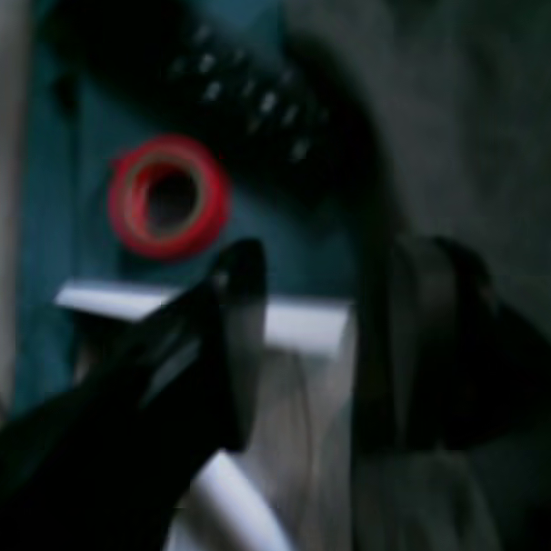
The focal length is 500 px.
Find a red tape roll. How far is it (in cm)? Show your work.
Position in the image: (172, 155)
Edge pixels: (169, 135), (169, 260)
Apparent size = 260 - 135 = 125 px
Physical size ≈ 5.2 cm
Distance = focal length × physical size / apparent size = 500 × 5.2 / 125 = 20.8 cm
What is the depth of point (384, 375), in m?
0.20
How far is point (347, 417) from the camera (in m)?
0.20
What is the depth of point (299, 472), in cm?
19.8
